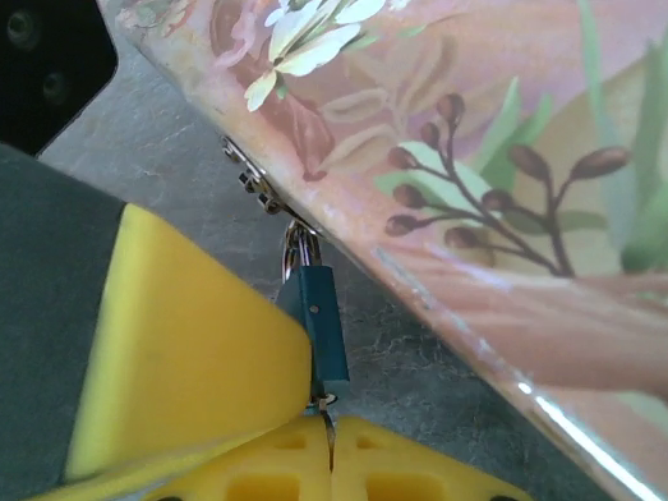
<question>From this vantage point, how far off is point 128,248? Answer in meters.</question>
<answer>About 0.06 meters.</answer>
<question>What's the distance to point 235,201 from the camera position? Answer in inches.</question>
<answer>Approximately 9 inches.</answer>
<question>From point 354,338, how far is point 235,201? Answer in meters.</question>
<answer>Approximately 0.11 meters.</answer>
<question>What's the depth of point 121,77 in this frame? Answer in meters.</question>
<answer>I'd estimate 0.43 meters.</answer>
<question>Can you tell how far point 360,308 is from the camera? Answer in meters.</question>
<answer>Looks like 0.16 meters.</answer>
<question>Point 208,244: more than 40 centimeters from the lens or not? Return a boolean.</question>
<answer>false</answer>
